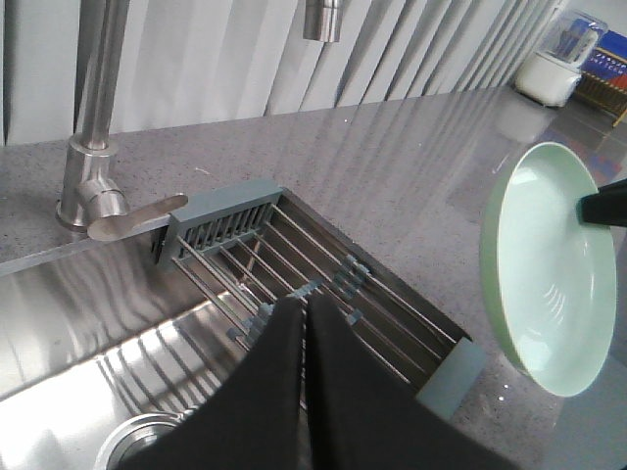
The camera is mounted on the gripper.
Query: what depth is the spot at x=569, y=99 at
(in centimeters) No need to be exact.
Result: 203 cm.
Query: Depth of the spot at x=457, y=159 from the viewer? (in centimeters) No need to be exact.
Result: 109 cm.
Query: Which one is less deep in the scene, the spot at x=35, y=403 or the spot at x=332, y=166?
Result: The spot at x=35, y=403.
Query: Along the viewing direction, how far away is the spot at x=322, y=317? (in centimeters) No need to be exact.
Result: 10 cm.
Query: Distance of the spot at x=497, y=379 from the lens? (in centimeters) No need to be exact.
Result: 55 cm.
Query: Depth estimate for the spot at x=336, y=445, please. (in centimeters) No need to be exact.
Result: 6 cm.
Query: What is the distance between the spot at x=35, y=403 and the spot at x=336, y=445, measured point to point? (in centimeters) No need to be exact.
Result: 59 cm.
